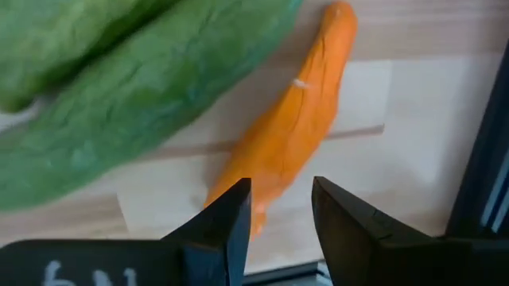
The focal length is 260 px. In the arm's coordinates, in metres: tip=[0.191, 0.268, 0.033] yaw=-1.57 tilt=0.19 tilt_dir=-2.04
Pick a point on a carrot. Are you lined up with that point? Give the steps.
Carrot: pixel (290, 135)
Going straight down, the gripper lands at: (272, 165)
Gap right in the image ≈ 0.009 m
Gap up in the image ≈ 0.015 m
Image right, in the arm's axes = (cos(yaw), sin(yaw)) = (cos(-1.57), sin(-1.57)) = (0.001, -1.000)
Image up, in the arm's axes = (-sin(yaw), cos(yaw)) = (1.000, 0.001)
Move = gap right · image right + gap up · image up = 0.009 · (0.001, -1.000) + 0.015 · (1.000, 0.001) = (0.015, -0.009) m
Goal = tip + move = (0.191, 0.268) + (0.015, -0.009) = (0.206, 0.259) m
Length of the move = √(0.015² + (-0.009)²) = 0.017 m
Lined up (within 0.02 m)? 0.017 < 0.02, so yes
